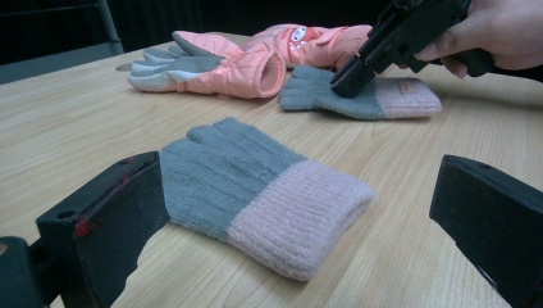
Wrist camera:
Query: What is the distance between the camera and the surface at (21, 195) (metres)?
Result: ~0.196 m.
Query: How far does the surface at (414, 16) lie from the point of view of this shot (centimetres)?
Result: ~23.1 cm.
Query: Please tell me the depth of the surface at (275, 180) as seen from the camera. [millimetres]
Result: ~178 mm.
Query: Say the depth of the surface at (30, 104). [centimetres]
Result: ~33.0 cm.
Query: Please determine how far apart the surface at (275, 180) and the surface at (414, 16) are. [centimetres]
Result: ~18.4 cm.
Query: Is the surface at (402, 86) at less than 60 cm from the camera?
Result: Yes.
